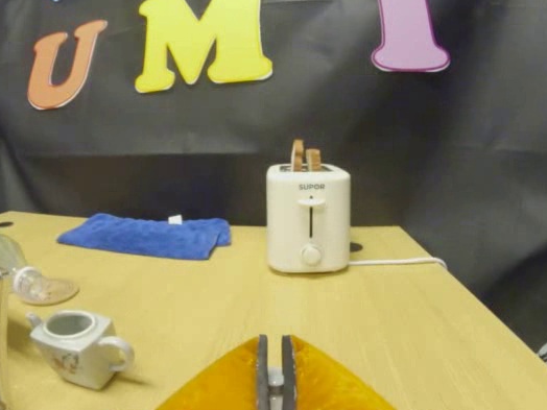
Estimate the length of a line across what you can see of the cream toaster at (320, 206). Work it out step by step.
Physical size: about 12.7 cm
Edges: (265, 206), (351, 206)
Size in the image = 351 - 265 = 86 px
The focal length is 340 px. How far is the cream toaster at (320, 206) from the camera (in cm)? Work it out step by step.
Depth = focal length * physical size / size in the image = 340 * 12.7 / 86 = 50.2 cm
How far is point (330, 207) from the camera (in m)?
0.487
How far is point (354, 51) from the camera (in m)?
0.629
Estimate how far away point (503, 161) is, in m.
0.601
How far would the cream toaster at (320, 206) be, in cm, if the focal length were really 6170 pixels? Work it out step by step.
Depth = focal length * physical size / size in the image = 6170 * 12.7 / 86 = 911.2 cm
